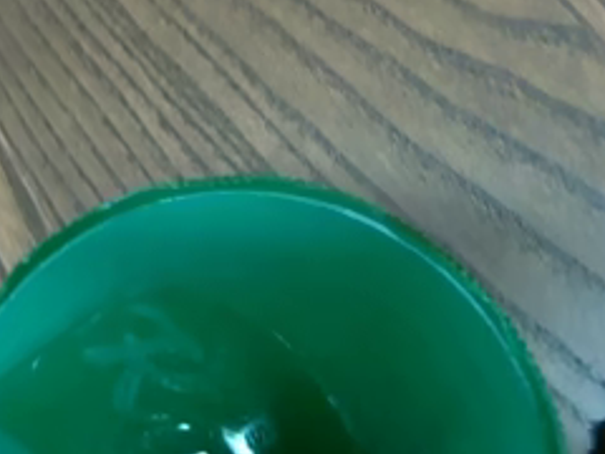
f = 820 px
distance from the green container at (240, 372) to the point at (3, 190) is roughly 114 mm
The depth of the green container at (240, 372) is 86 mm.
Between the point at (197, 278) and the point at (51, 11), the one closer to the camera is the point at (197, 278).
